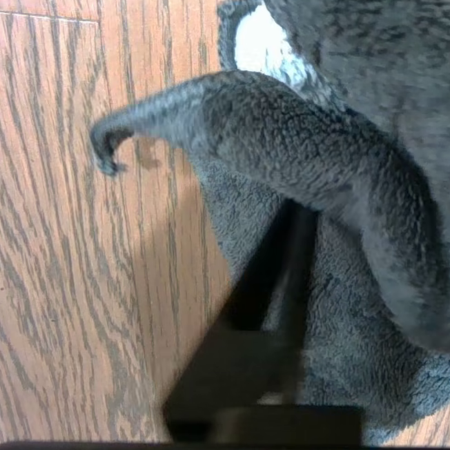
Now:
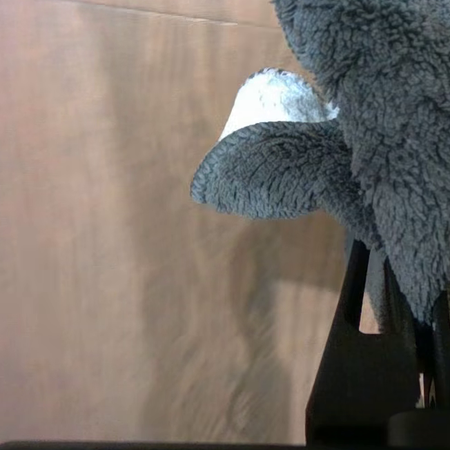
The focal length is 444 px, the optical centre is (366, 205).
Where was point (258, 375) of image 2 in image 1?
out of view
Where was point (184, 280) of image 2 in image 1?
[4, 393]
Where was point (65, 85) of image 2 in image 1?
out of view
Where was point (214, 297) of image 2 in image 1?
[53, 412]
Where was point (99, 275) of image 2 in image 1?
out of view
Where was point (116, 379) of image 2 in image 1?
out of view
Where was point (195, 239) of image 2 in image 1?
[7, 339]
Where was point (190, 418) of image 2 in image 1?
out of view
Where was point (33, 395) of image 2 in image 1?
out of view
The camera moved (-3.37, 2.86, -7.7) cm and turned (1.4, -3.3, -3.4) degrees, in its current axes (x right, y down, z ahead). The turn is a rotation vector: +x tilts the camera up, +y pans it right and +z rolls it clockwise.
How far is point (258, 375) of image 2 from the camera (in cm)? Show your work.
Same point in image 1: out of view, so can't triangulate
Depth by eye ≈ 28.5 cm
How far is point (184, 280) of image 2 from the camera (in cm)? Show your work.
Same point in image 1: (4, 393)
Lens distortion: small
With the camera's turn undone = (4, 393) rotated by (-1.4, 3.3, 3.4) degrees = (31, 377)
Shift in x = 31 - 184 = -153 px
Pixels from centre = 31 - 366 = -335 px
Depth = (focal length · move right - pixels from centre · move ahead) / shift = (444 · (-3.37) - (-335) · (-7.7)) / (-153) = (-1496.28 - 2579.5) / (-153) = -4075.78 / (-153) = 26.6 cm
